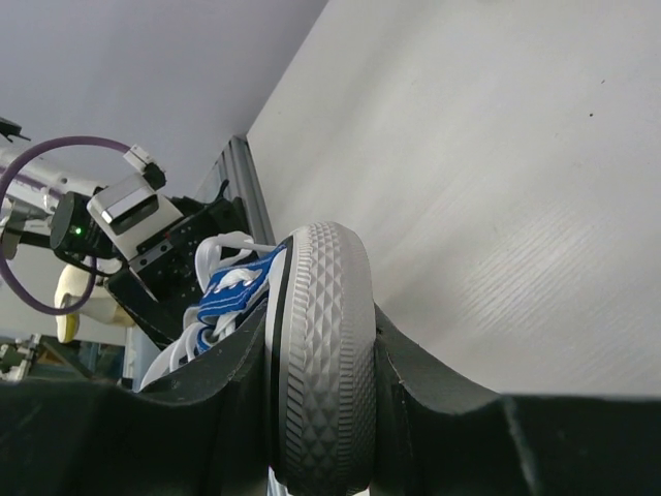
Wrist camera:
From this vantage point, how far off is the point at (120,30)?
674 mm
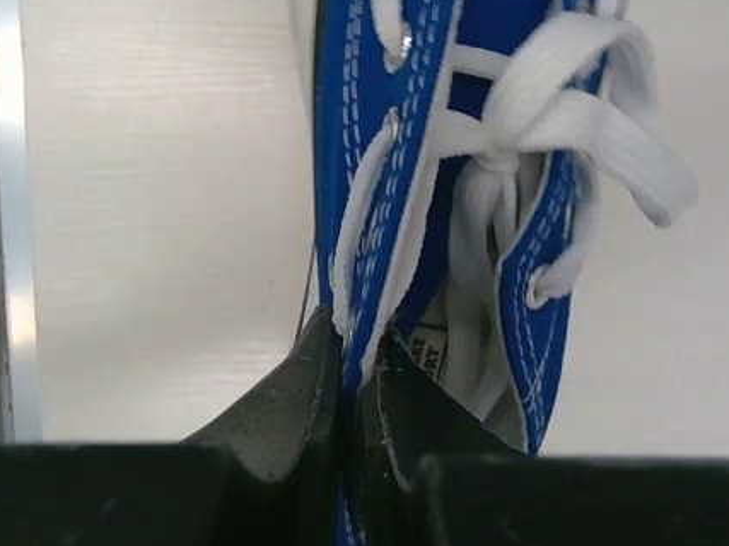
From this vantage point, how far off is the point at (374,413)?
88 mm
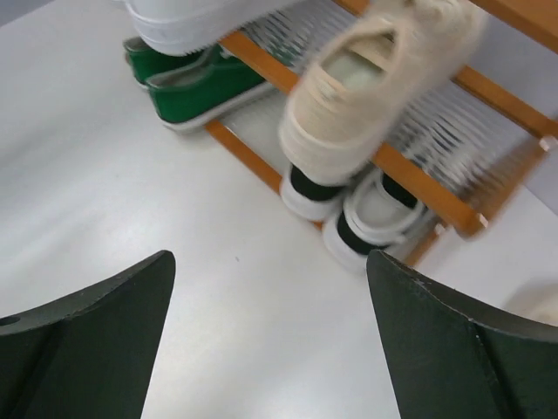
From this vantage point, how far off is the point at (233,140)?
458 mm
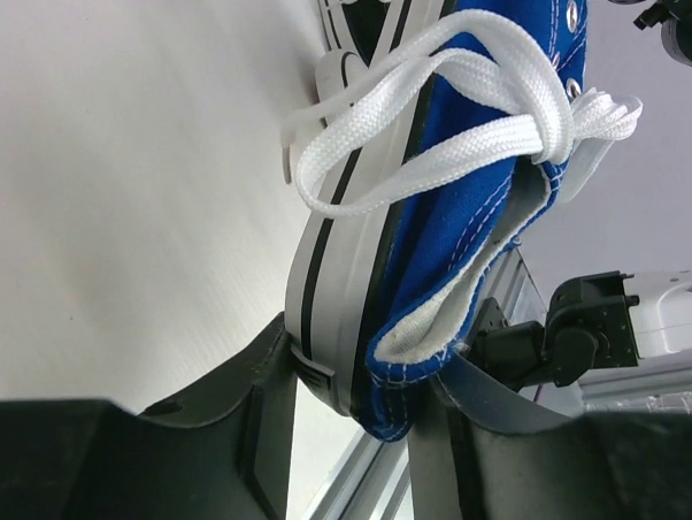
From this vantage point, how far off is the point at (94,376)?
179 mm
